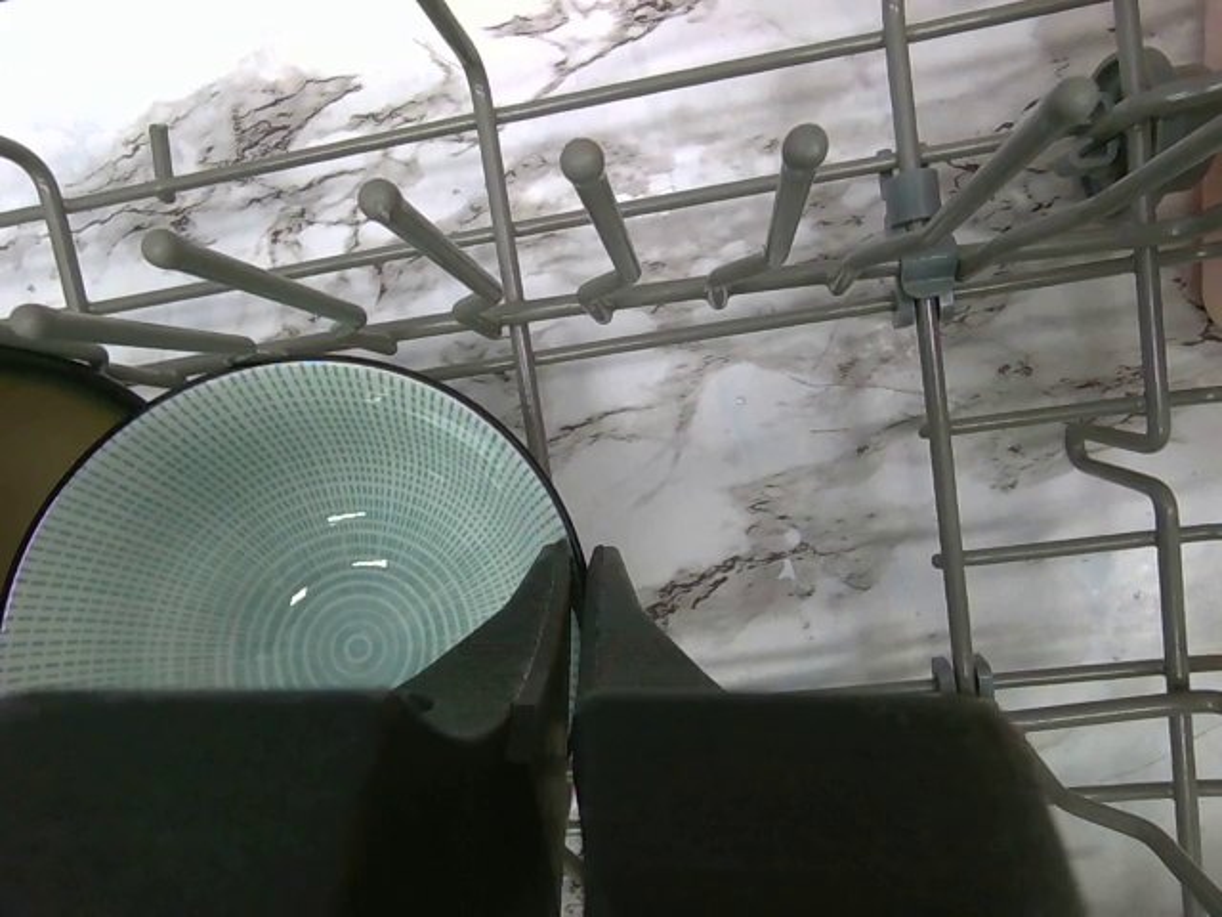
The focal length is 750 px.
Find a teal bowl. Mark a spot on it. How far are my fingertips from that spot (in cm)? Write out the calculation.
Where the fingertips would meet: pixel (583, 563), depth ≈ 14.9 cm
Teal bowl: pixel (302, 524), depth ≈ 16.8 cm
Ahead = object depth - fingertip depth = 16.8 - 14.9 = 1.9 cm
Right of the fingertips ≈ -6.4 cm
Down from the fingertips ≈ -0.6 cm
Straight-line distance = √(ahead² + right² + down²) = √(1.9² + (-6.4)² + (-0.6)²) = 6.7 cm
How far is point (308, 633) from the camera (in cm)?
17.7
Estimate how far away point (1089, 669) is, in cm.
19.9
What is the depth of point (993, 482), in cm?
19.9
